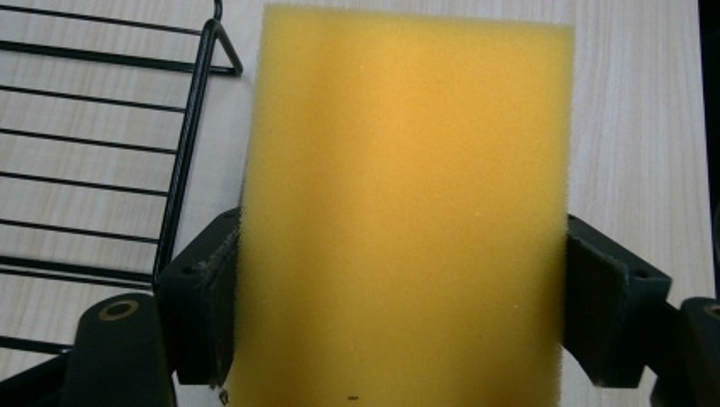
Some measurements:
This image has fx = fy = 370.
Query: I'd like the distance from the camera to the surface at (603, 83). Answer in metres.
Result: 0.190 m.
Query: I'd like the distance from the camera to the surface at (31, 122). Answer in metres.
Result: 0.179 m.
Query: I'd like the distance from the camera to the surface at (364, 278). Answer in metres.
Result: 0.073 m.
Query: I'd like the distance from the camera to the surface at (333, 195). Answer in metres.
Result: 0.071 m.
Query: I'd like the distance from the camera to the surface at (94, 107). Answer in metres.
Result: 0.181 m.
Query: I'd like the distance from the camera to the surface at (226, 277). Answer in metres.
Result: 0.074 m.
